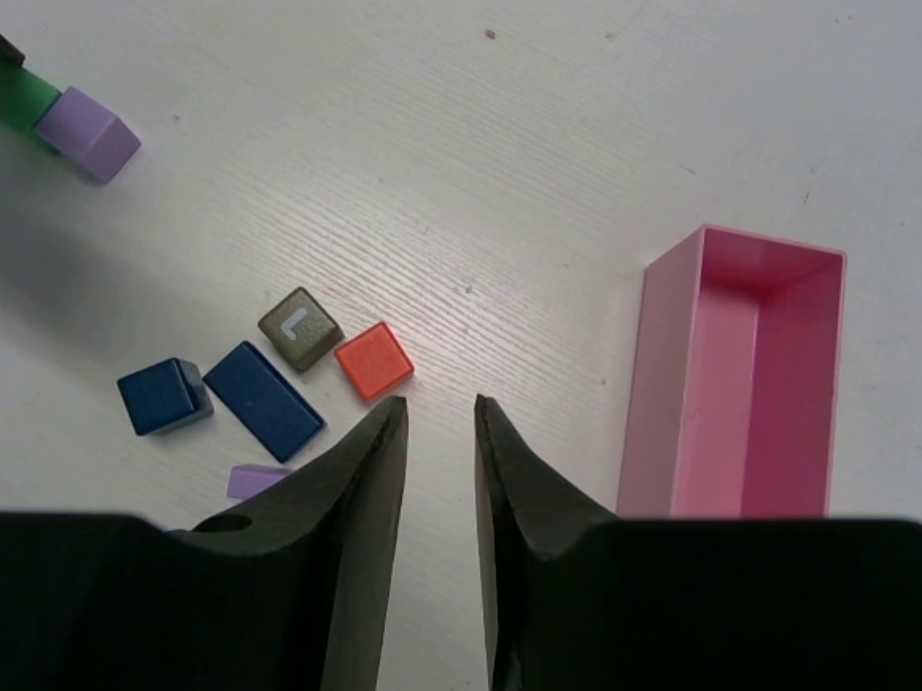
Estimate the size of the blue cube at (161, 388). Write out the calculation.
Physical size ~ 3.2 cm
Edge pixels: (153, 366), (177, 428)
Apparent size = sqrt((177 - 153)**2 + (428 - 366)**2) = 66 px
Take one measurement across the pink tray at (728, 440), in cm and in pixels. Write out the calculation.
Physical size ~ 9.5 cm
Edge pixels: (635, 367), (835, 389)
Apparent size = sqrt((835 - 635)**2 + (389 - 367)**2) = 201 px
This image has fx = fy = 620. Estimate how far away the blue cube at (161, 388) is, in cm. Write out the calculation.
Depth = focal length * physical size / apparent size = 620 * 3.2 / 66 = 30.1 cm
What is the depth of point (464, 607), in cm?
32.2
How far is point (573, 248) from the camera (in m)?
0.357
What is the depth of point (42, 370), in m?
0.319
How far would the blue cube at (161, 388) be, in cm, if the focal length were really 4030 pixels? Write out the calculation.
Depth = focal length * physical size / apparent size = 4030 * 3.2 / 66 = 195.4 cm
